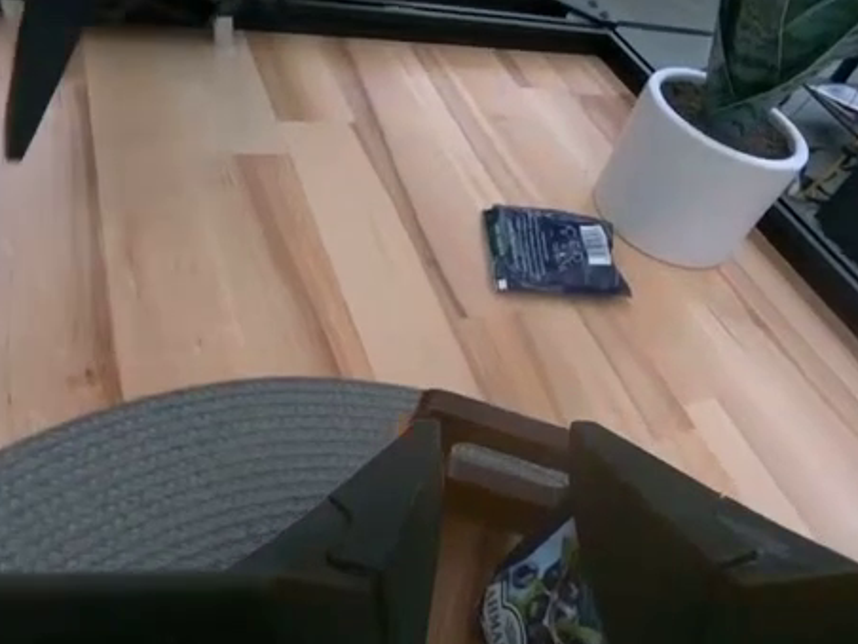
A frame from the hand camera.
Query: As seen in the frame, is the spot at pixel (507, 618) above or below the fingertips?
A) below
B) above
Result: A
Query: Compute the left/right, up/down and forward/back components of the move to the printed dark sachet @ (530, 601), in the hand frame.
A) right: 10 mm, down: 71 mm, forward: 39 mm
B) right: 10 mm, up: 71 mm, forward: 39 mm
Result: A
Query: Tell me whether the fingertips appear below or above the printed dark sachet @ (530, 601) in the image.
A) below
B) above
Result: B
